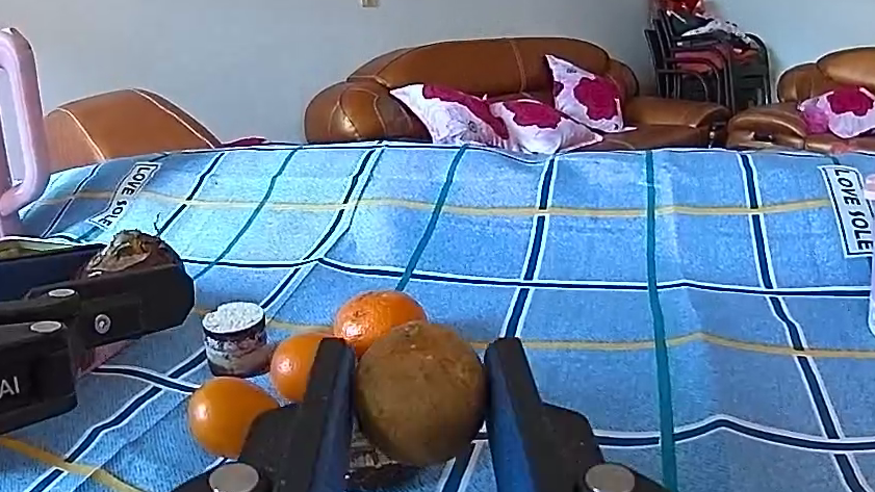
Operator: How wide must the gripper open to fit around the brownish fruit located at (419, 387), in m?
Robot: 0.025 m
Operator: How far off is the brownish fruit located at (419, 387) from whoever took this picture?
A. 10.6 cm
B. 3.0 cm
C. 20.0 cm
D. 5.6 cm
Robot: A
